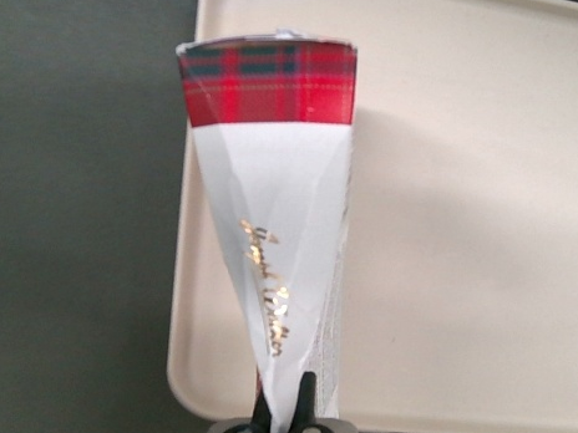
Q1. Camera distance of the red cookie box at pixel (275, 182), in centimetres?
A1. 12.8

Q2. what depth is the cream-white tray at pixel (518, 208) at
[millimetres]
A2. 281

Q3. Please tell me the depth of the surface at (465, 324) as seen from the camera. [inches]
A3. 11.7

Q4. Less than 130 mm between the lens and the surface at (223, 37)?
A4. no

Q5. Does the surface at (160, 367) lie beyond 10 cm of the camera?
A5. yes

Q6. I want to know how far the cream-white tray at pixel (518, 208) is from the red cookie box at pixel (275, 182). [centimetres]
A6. 20.8

